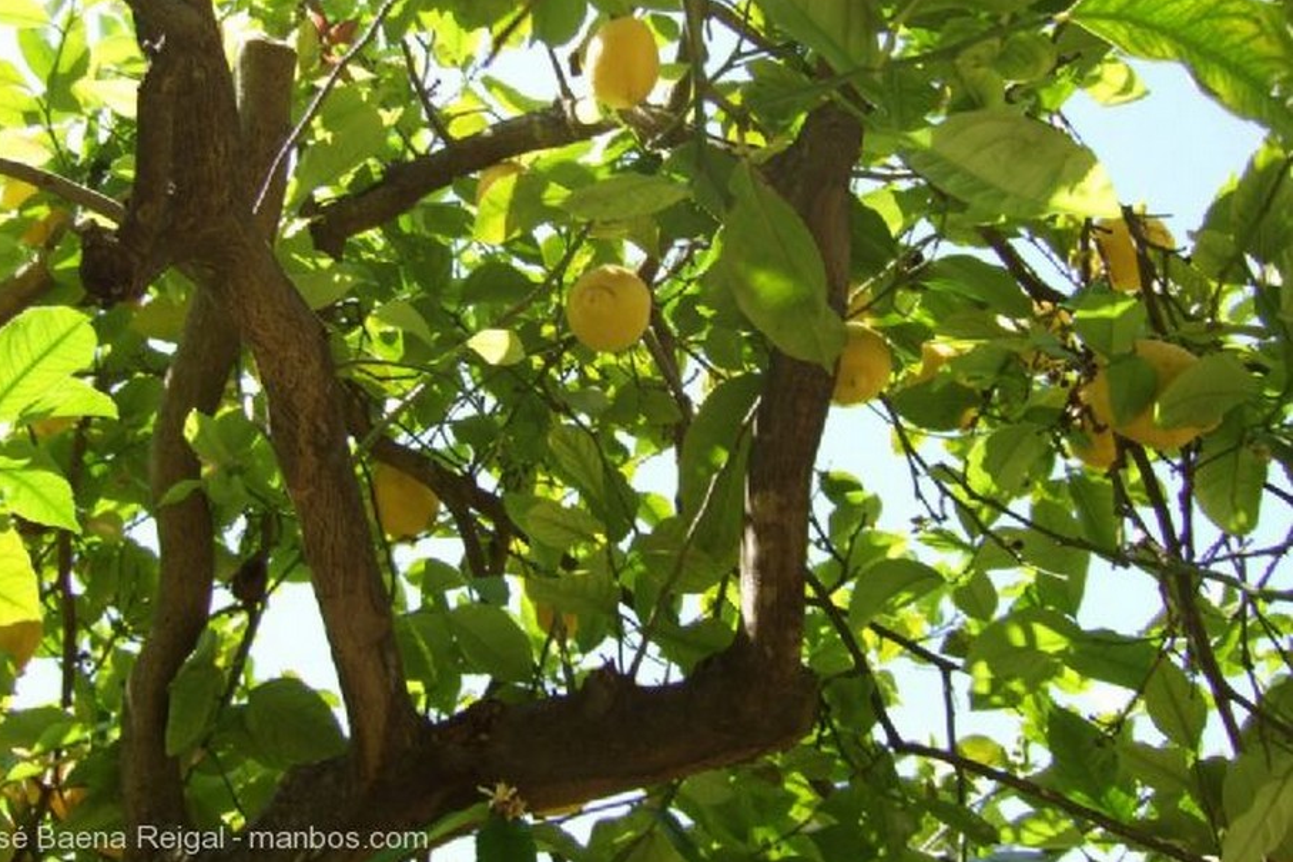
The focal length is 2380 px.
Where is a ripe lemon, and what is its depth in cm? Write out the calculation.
Position in the image: (1146, 418)
Edge pixels: (1128, 439), (1169, 342)
Size in the image = sqrt((1169 - 1128)^2 + (439 - 342)^2) = 105 px
Actual size ≈ 7.4 cm
Distance from the camera = focal length * actual size / size in the image = 2380 * 7.4 / 105 = 167.7 cm
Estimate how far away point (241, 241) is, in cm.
156.9
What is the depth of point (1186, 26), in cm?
113.8
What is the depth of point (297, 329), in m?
1.61
